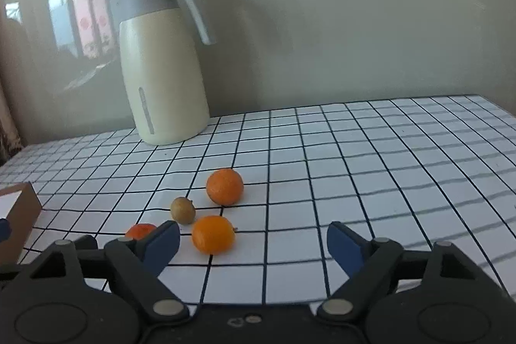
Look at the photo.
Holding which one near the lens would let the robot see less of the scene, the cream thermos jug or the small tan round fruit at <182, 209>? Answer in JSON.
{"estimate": "the cream thermos jug"}

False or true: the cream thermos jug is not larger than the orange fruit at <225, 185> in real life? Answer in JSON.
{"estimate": "false"}

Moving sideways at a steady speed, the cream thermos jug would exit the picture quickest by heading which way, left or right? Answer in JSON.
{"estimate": "left"}

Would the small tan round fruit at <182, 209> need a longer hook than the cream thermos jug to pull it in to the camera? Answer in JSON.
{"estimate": "no"}

